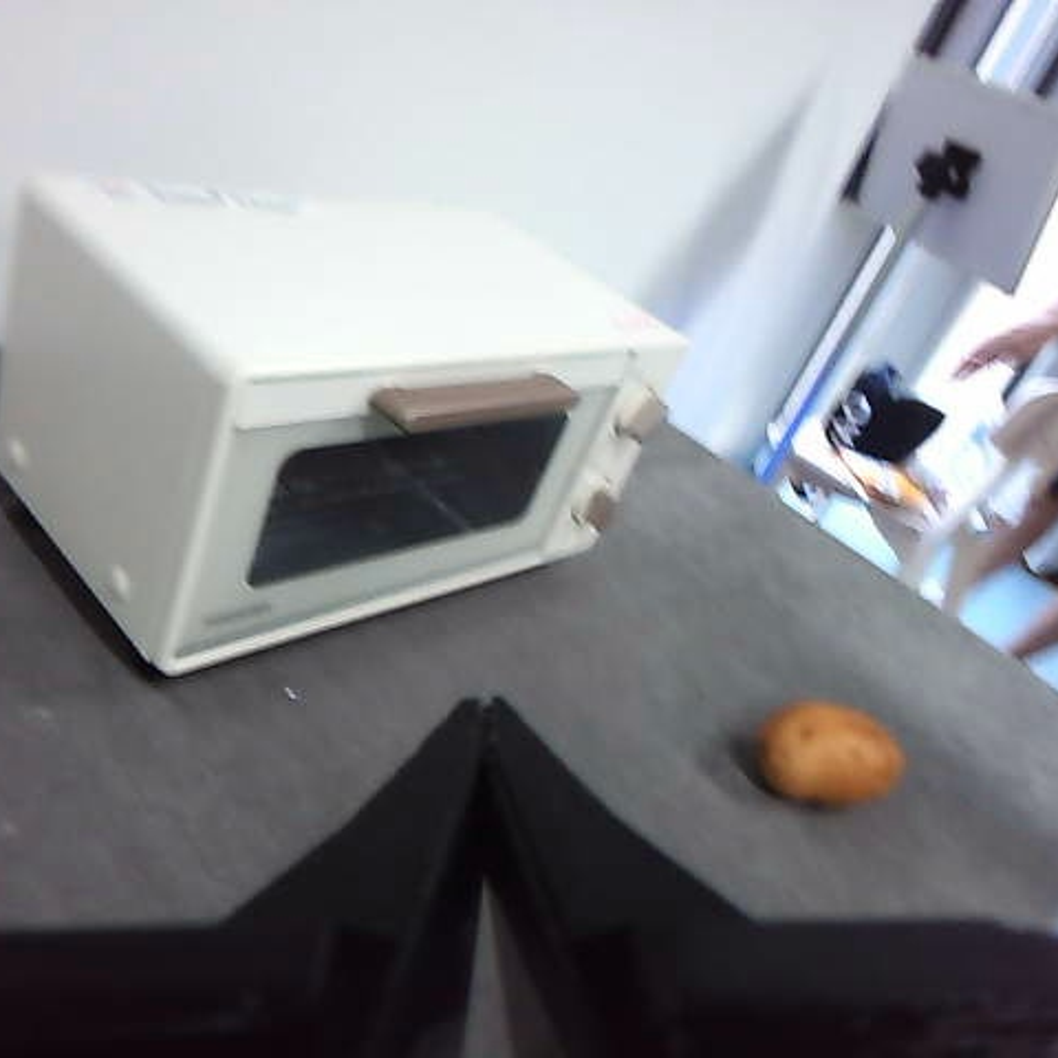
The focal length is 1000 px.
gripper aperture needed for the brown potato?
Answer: 6.1 cm
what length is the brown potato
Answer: 8.8 cm
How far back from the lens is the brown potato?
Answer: 60.7 cm
